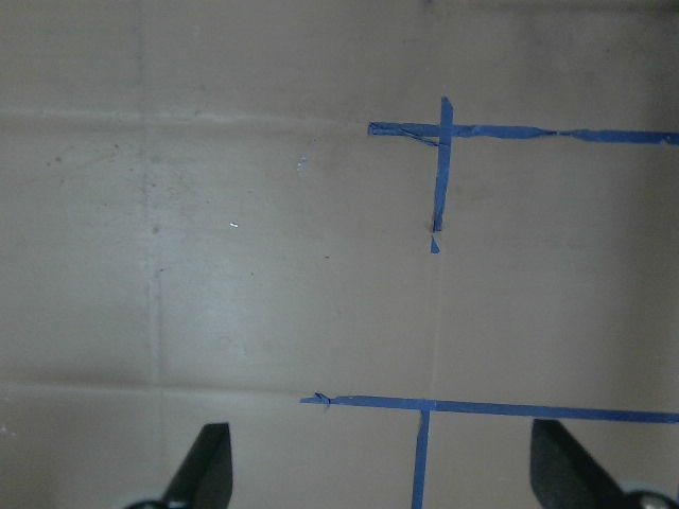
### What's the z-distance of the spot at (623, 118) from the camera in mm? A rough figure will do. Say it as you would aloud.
four hundred millimetres

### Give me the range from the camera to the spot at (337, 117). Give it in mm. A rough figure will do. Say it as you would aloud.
four hundred nine millimetres

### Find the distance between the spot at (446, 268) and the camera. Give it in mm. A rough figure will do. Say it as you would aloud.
four hundred twenty-seven millimetres

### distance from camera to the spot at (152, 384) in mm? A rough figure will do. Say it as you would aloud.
four hundred fifty-seven millimetres

